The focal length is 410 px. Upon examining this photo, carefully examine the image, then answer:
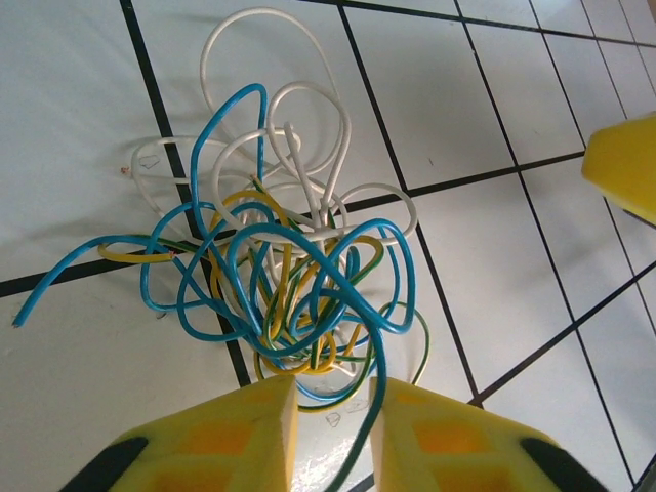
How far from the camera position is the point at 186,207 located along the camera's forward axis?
0.13 m

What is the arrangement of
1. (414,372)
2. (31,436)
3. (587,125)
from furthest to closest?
(587,125), (414,372), (31,436)

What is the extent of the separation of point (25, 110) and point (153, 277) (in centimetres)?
6.0

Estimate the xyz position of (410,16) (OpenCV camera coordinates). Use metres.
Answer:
(0.047, -0.129, 0.224)

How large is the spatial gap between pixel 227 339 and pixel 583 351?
22.1cm

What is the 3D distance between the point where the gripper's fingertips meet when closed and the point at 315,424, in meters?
0.06

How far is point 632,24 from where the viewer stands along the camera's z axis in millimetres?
428

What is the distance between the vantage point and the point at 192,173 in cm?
12.3

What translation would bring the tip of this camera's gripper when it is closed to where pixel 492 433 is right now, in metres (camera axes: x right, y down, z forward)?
(0.025, -0.005, -0.029)

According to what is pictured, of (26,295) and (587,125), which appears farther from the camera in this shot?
(587,125)

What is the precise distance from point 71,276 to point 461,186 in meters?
0.18

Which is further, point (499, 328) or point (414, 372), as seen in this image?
point (499, 328)

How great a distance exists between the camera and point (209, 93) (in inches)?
5.81

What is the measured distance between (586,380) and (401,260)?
0.15 meters

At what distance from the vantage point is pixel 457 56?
23.9 cm

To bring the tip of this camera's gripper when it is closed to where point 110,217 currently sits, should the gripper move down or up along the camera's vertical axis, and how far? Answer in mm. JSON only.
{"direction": "up", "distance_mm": 43}

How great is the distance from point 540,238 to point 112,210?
0.23 m

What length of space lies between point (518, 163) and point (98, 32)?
22.6 centimetres

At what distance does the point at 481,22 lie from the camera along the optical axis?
26.3cm

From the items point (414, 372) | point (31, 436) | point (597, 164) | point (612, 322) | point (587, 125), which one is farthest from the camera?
point (587, 125)

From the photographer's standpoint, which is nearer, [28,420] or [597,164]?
[28,420]

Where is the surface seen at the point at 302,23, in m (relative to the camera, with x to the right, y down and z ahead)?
(-0.010, -0.101, 0.180)

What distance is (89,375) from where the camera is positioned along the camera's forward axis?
0.362 ft

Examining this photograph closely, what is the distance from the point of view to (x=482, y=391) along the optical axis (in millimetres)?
188

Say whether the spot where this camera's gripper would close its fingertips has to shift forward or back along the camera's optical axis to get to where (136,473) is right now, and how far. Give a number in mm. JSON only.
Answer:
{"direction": "back", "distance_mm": 38}

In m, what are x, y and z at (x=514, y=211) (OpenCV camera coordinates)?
(0.109, -0.021, 0.234)

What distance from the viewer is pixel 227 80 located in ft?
0.50
